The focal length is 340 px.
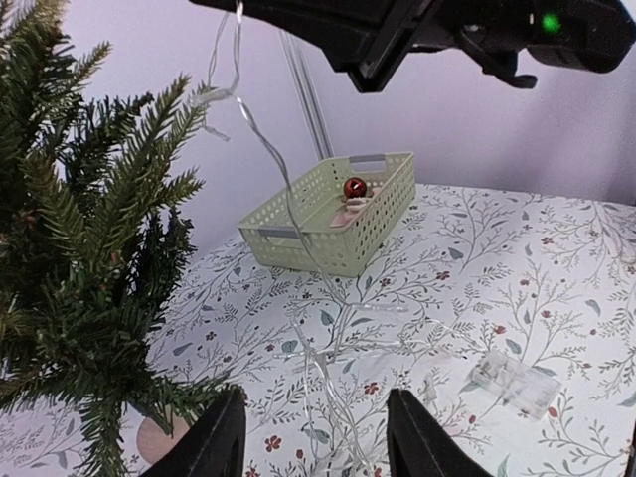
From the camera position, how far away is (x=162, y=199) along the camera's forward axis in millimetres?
160

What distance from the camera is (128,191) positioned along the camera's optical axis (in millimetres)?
145

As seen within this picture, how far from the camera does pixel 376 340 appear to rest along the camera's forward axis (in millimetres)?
348

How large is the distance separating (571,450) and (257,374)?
316mm

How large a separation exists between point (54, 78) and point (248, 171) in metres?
0.632

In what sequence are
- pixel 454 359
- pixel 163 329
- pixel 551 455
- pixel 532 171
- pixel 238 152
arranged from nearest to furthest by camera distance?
pixel 551 455, pixel 454 359, pixel 163 329, pixel 532 171, pixel 238 152

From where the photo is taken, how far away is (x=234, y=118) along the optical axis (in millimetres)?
698

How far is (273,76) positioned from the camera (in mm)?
753

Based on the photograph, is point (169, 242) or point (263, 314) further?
point (263, 314)

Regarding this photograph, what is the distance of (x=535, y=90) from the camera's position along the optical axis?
47.0 centimetres

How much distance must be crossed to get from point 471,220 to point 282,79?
0.554 m

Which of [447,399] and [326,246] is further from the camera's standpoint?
[326,246]

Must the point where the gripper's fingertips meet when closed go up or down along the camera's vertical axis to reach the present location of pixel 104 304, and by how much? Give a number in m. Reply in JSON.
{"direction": "up", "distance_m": 0.022}

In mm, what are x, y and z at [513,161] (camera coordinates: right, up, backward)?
(383, 140, -569)

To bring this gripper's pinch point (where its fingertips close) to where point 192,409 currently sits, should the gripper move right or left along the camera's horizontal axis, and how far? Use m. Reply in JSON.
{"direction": "left", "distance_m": 0.061}

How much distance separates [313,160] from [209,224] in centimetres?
33.5

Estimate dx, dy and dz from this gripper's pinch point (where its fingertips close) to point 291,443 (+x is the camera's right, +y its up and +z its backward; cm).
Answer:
(-2.1, -13.4, -16.8)

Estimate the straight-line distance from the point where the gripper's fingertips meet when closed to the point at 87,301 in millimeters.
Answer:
97

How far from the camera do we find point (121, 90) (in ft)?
1.704

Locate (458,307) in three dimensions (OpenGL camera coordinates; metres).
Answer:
(0.161, -0.082, -0.351)

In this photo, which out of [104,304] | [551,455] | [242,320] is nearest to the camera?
[104,304]

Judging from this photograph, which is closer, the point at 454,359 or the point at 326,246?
the point at 454,359

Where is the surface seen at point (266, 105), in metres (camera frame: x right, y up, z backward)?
(-0.113, 0.301, -0.751)

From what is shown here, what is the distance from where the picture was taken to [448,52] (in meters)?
0.540

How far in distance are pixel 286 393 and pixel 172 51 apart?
639mm

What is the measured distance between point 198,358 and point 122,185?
319 millimetres

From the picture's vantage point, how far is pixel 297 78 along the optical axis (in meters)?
0.791
